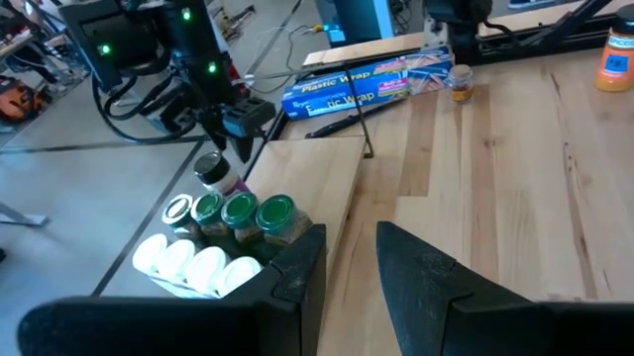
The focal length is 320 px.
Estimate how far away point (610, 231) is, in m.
0.352
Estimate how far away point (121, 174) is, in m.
2.538
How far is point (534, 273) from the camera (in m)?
0.352
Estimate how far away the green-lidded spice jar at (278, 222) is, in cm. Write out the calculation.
Real span: about 4.4 cm
Edges: (265, 235), (296, 205)
Span in pixels = sqrt((296 - 265)^2 + (235 - 205)^2) = 43 px
Depth = focal length * real span / span in pixels = 320 * 4.4 / 43 = 32.7 cm
